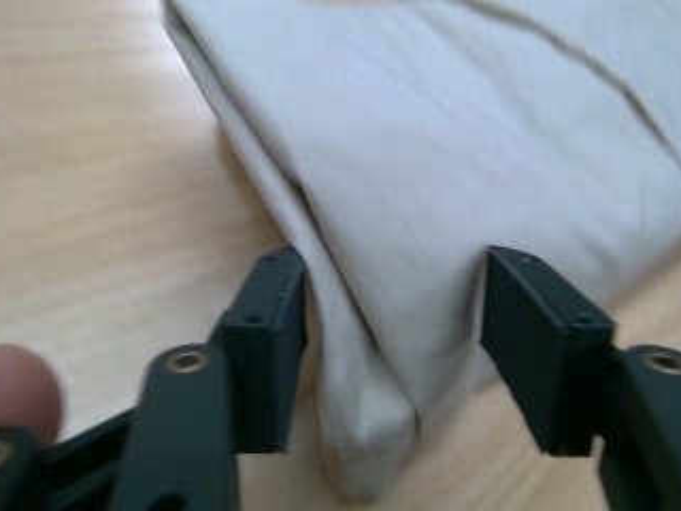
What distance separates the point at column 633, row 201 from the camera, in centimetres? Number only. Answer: 16.2
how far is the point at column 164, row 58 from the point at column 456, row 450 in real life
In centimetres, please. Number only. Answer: 16.6
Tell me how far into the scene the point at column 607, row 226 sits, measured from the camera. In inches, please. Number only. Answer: 5.9
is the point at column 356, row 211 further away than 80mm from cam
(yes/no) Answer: Yes
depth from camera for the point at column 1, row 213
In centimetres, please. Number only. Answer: 13.2
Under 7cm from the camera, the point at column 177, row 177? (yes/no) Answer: No
